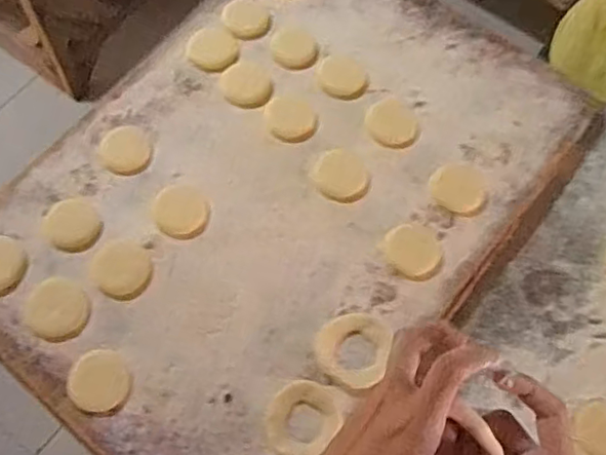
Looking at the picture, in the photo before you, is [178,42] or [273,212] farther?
[178,42]

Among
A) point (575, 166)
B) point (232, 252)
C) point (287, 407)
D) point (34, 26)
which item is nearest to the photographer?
point (287, 407)

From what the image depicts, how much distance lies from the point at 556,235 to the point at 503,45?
0.230 m

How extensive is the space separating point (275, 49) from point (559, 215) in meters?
0.361

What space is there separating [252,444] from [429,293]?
0.711 ft

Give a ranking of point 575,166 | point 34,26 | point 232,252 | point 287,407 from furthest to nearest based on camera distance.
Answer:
point 34,26 → point 575,166 → point 232,252 → point 287,407

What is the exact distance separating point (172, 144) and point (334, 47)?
0.723 feet

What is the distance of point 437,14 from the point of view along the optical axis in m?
0.736

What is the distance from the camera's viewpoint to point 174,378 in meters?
0.550

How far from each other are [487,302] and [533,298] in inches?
1.88

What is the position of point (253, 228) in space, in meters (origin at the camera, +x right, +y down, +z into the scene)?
(-0.050, 0.001, 0.612)

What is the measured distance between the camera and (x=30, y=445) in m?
1.387

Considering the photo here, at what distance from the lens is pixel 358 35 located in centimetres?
71.6

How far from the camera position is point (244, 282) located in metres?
0.589

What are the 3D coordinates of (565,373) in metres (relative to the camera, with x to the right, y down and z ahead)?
(0.249, 0.139, 0.593)

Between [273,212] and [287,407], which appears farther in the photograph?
[273,212]

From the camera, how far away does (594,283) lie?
627 millimetres

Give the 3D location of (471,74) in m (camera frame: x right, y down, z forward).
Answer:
(0.190, -0.173, 0.703)

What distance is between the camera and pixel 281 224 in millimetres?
614

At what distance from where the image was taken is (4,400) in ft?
4.644

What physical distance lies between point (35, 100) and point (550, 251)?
164.2 centimetres

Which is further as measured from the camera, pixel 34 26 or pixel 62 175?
pixel 34 26

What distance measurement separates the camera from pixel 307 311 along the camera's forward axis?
1.909 ft
